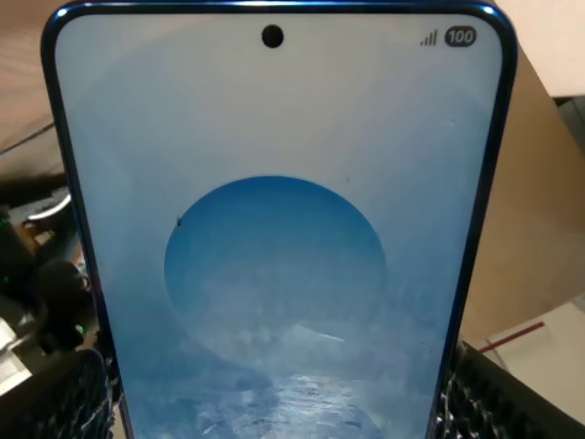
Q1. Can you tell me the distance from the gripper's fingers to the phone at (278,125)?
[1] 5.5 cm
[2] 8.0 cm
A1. [1] 5.5 cm

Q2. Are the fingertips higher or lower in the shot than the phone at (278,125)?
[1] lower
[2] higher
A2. [1] lower

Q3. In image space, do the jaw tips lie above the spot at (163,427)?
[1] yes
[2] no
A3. [1] yes

